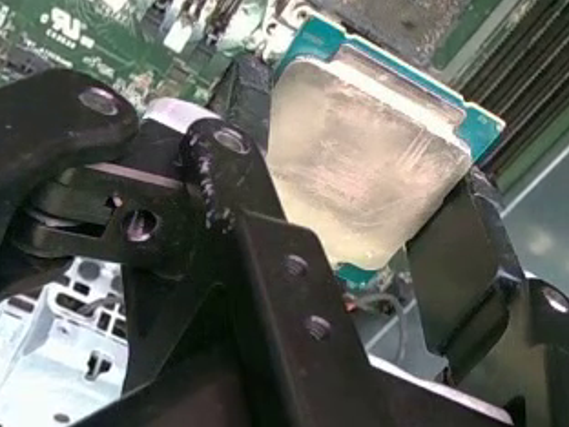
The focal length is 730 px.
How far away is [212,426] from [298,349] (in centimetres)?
1.1

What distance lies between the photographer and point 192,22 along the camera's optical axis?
9.87 inches

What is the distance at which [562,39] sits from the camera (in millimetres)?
255

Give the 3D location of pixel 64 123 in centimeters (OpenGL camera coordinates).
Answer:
(-2.9, 1.2, -9.7)

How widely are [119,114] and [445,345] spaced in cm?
7.1

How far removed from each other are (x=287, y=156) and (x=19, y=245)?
0.197 ft

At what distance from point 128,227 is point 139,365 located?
0.020 m

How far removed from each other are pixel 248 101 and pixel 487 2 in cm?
15.4

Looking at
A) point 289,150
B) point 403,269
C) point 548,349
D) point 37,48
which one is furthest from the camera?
point 403,269

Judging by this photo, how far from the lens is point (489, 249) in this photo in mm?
131

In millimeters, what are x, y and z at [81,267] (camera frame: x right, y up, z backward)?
(-96, -25, -346)

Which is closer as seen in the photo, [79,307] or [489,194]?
[489,194]

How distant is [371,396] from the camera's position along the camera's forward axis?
74 mm

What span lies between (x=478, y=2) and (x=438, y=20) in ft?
0.050

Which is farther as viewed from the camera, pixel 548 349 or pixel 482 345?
pixel 482 345

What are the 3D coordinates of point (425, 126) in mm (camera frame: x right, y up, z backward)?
(27, 17, -138)

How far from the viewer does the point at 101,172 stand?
0.101 meters

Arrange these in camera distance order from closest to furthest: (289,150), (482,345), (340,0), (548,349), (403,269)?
(548,349) < (482,345) < (289,150) < (340,0) < (403,269)

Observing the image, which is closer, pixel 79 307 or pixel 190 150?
pixel 190 150

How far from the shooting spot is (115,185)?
10.3 centimetres

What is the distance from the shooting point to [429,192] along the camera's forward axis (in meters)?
0.147

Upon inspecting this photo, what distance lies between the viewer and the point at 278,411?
0.069 metres

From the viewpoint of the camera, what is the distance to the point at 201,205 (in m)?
0.100
